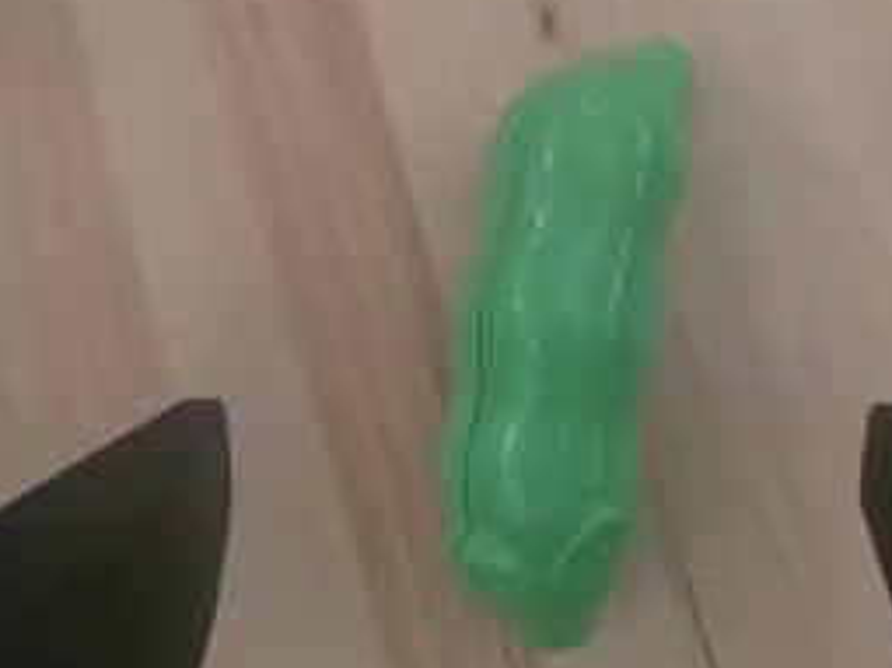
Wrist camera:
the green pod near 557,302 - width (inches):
1.1
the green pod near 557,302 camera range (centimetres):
15.7
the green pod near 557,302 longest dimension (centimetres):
8.4
